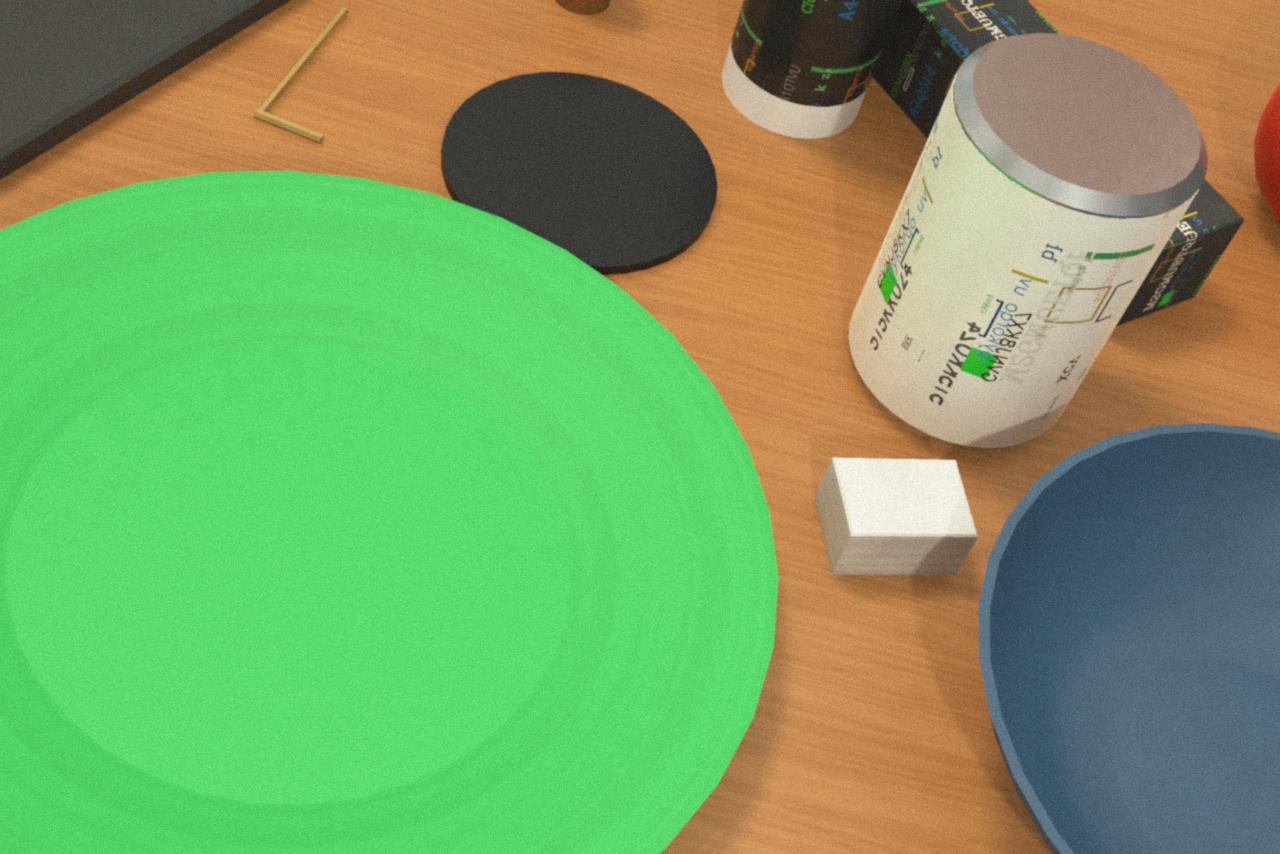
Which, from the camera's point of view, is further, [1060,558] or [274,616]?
[1060,558]

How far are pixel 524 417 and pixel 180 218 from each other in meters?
0.12

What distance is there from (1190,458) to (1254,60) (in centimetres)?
27.4

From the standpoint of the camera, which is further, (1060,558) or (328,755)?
(1060,558)

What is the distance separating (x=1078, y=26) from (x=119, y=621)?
454 mm

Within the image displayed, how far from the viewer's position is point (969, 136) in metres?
0.47

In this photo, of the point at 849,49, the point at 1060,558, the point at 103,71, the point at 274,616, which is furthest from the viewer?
the point at 849,49

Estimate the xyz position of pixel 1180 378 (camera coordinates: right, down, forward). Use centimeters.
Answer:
(18.1, -1.6, 57.7)

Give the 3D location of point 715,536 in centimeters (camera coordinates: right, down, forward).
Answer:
(2.1, 3.0, 47.6)

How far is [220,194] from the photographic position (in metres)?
0.52

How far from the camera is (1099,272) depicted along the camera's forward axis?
47.4 centimetres

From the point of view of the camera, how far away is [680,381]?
505 millimetres

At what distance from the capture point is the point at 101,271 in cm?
49.5

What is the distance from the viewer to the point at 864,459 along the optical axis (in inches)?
19.65

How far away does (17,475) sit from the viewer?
1.503ft

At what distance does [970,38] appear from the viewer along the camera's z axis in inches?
23.86

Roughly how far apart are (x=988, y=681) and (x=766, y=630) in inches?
2.37
